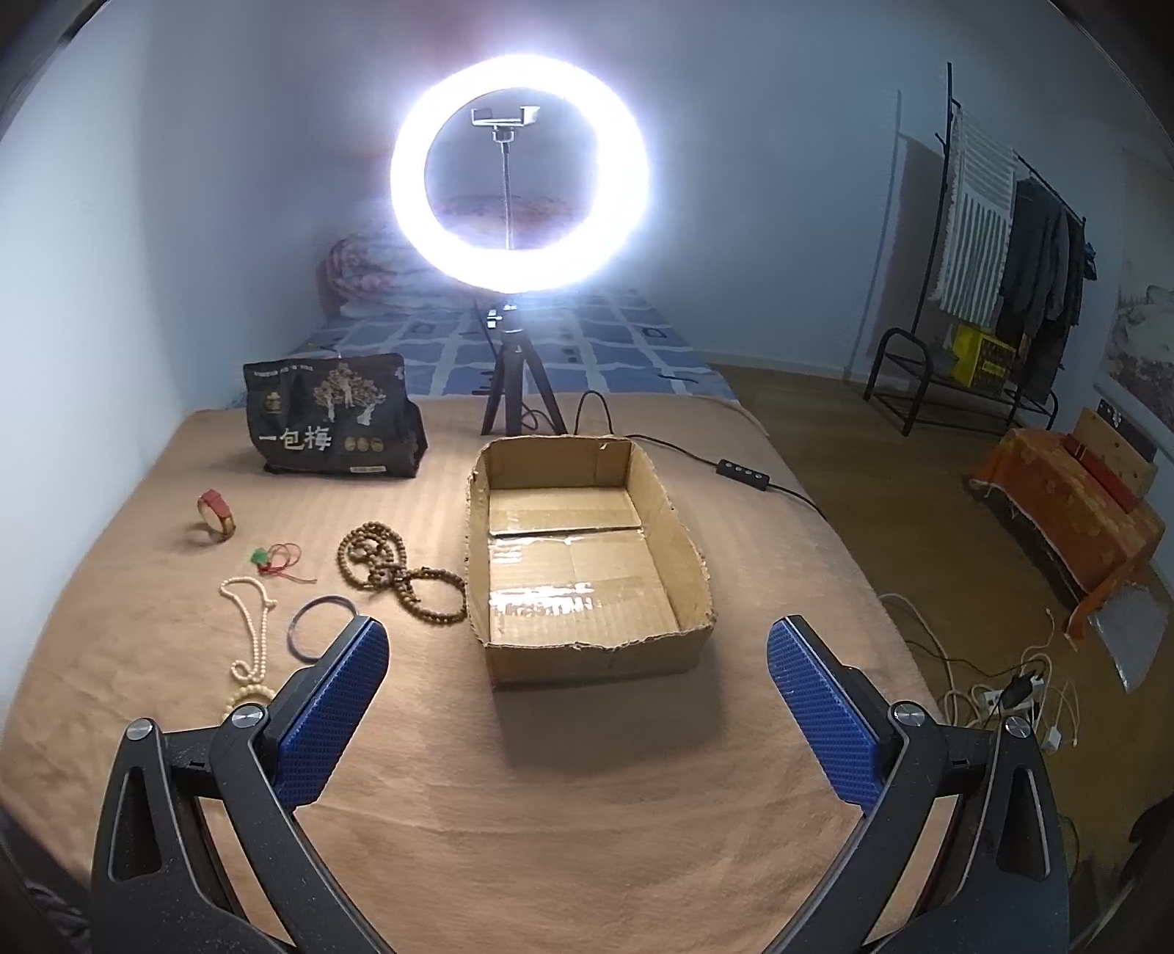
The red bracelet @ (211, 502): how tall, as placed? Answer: approx. 5.1 centimetres
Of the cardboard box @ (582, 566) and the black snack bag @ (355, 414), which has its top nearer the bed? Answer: the cardboard box
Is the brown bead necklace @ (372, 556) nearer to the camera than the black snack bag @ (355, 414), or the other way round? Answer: the brown bead necklace
